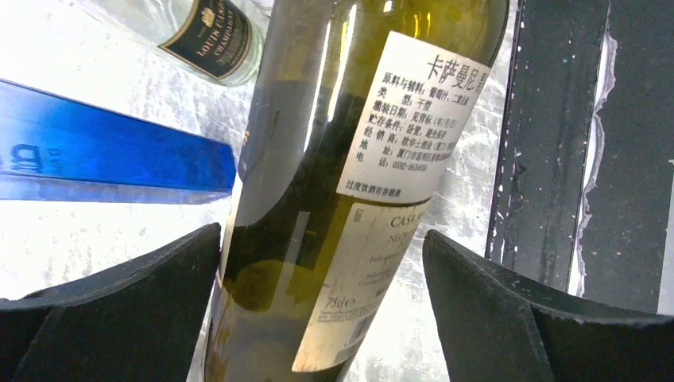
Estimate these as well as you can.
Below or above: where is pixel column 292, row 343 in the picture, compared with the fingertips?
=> below
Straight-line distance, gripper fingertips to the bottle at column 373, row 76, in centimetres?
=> 8.0 cm
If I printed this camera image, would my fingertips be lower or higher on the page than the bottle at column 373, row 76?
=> lower
